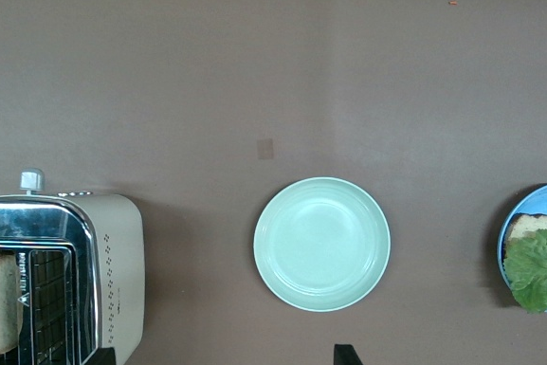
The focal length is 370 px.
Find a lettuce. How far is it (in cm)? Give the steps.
Location: (528, 253)
Opposite edges: (527, 236), (527, 309)
Size in the image = 309 - 236 = 73 px
Physical size ~ 10.5 cm
Depth = focal length * physical size / size in the image = 370 * 10.5 / 73 = 53.2 cm
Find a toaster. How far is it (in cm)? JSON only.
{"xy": [75, 244], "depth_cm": 37.7}
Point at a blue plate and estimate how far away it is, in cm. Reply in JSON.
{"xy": [537, 202], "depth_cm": 54.5}
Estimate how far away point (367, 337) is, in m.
0.572
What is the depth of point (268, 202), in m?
0.555
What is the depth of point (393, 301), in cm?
56.7
